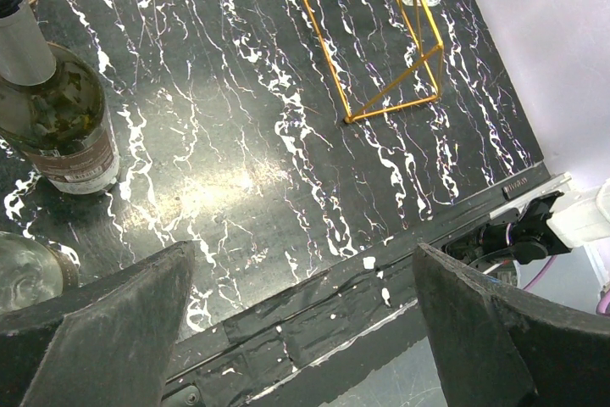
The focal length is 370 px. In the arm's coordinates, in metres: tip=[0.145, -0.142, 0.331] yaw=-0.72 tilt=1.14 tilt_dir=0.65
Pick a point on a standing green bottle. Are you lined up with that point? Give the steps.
Standing green bottle: pixel (48, 119)
Where the gripper would land if lowered vertically: (196, 276)
Gap right in the image ~ -0.123 m
Gap up in the image ~ 0.090 m
Image right, in the arm's axes = (cos(yaw), sin(yaw)) = (cos(-0.72), sin(-0.72)) = (0.752, -0.659)
Image up, in the arm's axes = (-sin(yaw), cos(yaw)) = (0.659, 0.752)
Move = gap right * image right + gap up * image up = -0.123 * (0.752, -0.659) + 0.090 * (0.659, 0.752) = (-0.033, 0.149) m
Target = tip + move = (0.145, -0.142) + (-0.033, 0.149) = (0.112, 0.007) m
Distance to move = sqrt((-0.033)**2 + 0.149**2) = 0.153 m
Lined up (within 0.02 m)? 0.153 >= 0.02, so no
